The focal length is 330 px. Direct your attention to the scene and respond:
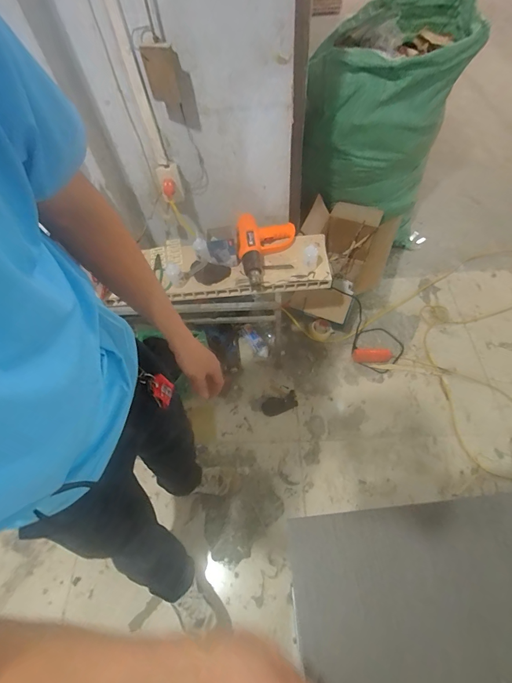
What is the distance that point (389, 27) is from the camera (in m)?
1.156

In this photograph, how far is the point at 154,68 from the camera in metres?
0.787

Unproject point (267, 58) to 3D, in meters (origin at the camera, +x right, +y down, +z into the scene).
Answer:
(0.029, -0.697, 0.805)

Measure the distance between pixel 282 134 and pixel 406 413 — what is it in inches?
42.97

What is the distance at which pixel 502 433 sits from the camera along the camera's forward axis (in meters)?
1.209

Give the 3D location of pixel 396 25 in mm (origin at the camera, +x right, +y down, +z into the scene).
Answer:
(487, -1094, 1131)

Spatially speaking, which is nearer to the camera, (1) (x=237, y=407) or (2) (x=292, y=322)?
(1) (x=237, y=407)

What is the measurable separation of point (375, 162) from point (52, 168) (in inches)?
51.22

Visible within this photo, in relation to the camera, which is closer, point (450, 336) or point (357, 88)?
point (357, 88)

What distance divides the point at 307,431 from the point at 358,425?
201 millimetres

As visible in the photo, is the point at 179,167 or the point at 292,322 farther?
the point at 292,322

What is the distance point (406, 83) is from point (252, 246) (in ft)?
2.318

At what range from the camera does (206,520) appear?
3.957ft

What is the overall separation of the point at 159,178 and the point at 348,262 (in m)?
1.030

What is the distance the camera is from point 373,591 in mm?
407

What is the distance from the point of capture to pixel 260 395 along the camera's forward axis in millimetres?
1414

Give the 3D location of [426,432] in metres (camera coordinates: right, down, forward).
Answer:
(0.658, 0.352, 1.258)

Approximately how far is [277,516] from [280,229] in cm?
102.3

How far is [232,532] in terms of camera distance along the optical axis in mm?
1177

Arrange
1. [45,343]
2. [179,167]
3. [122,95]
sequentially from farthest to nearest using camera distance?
1. [179,167]
2. [122,95]
3. [45,343]

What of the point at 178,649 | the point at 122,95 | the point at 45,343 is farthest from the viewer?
the point at 122,95

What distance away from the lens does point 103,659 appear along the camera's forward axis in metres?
0.315

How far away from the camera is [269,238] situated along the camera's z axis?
112.1 centimetres
